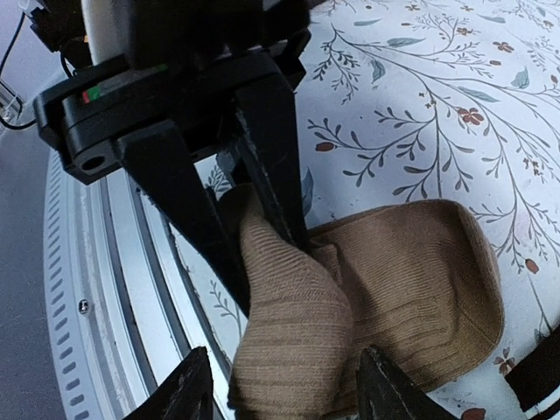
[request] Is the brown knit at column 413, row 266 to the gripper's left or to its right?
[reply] right
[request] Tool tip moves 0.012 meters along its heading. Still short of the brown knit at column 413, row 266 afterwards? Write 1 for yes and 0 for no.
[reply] 1
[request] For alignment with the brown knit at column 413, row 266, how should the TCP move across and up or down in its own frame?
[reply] 0.051 meters right, 0.020 meters up
